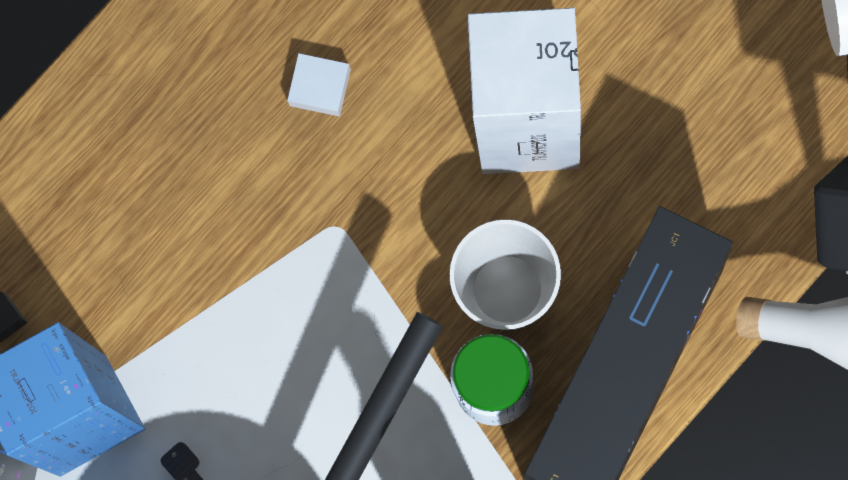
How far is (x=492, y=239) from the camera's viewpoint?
6.834ft

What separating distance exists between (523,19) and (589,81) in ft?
0.742

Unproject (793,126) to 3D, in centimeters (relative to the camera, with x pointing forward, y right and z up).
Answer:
(213.6, 28.4, 8.7)

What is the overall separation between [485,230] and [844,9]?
13.94 inches

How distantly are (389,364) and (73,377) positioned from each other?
0.746 ft

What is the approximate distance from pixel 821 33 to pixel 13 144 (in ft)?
2.076

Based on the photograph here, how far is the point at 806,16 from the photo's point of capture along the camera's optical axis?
2149 millimetres

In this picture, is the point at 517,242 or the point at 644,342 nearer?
the point at 644,342

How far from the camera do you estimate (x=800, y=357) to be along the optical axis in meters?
2.984

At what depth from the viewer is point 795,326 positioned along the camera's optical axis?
1981 mm

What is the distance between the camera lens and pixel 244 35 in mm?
2170

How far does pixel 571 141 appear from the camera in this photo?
2.029m

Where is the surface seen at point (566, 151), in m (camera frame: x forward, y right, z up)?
(2.066, 0.106, 0.066)

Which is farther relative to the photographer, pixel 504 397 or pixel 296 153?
pixel 296 153

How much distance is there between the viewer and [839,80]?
214.0 centimetres

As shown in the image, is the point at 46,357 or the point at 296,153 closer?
the point at 46,357

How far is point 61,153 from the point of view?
85.13 inches
